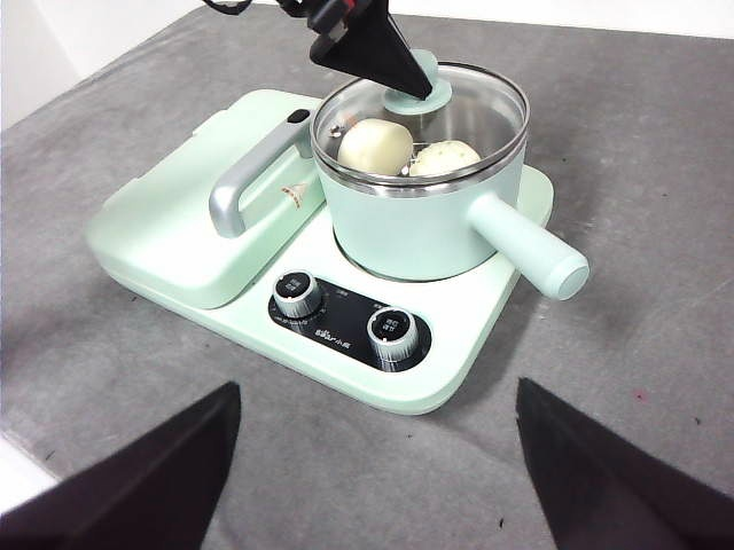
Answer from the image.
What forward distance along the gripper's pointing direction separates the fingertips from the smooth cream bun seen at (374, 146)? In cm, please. Around 30.9 cm forward.
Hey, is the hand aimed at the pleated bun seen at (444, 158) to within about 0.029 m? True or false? false
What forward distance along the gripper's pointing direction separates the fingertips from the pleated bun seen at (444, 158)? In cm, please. Approximately 28.8 cm.
